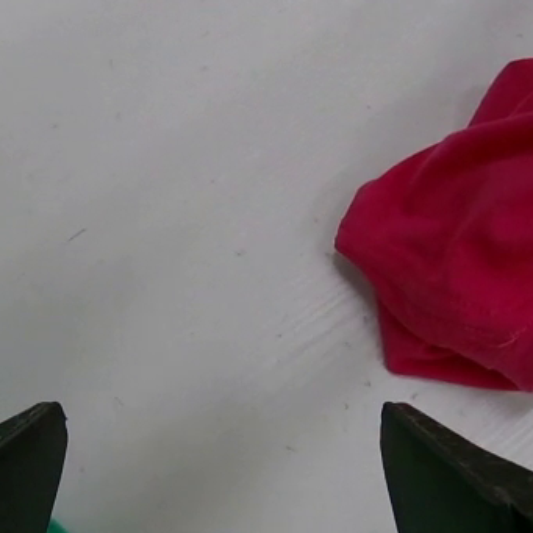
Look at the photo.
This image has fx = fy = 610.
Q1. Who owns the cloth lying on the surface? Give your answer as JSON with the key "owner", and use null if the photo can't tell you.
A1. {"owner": null}

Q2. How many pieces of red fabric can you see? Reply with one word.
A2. One

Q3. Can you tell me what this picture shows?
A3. A crumpled red cloth lies on a whitish, slightly marked surface, with two dark gripper fingers reaching in from the bottom of the view.

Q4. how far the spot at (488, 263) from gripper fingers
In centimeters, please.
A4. 13.1 centimetres.

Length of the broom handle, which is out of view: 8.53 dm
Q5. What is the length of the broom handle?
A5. The broom handle is 8.53 dm long.

